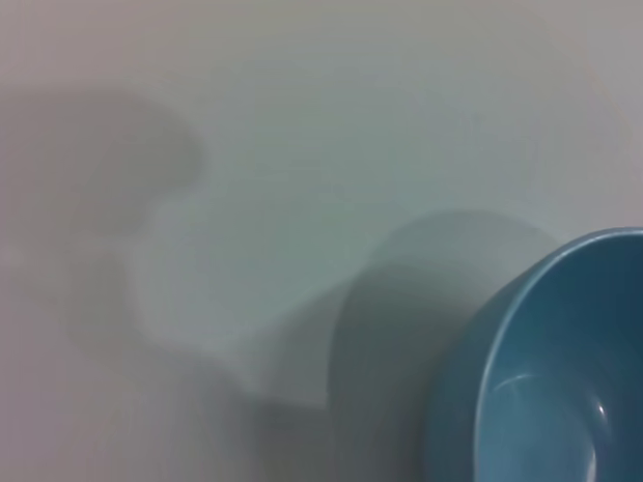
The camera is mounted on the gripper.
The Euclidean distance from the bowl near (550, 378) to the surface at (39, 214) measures 18.5cm.
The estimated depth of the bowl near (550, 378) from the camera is 23.2cm.
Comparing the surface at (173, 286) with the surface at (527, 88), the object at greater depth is the surface at (527, 88).
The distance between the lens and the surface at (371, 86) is 25.9cm.
